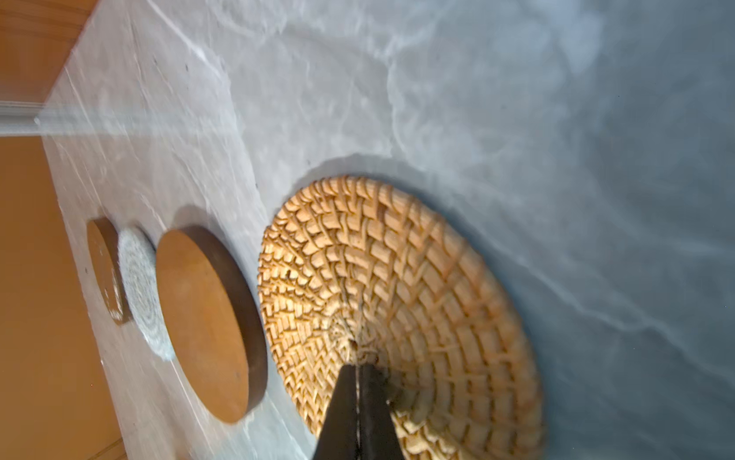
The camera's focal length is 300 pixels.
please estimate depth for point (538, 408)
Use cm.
~7.0 cm
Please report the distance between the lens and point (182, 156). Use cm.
~16.4 cm
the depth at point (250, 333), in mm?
~144 mm
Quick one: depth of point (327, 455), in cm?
~6.4 cm
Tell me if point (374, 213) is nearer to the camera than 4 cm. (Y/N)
N
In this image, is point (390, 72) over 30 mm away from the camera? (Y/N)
Y
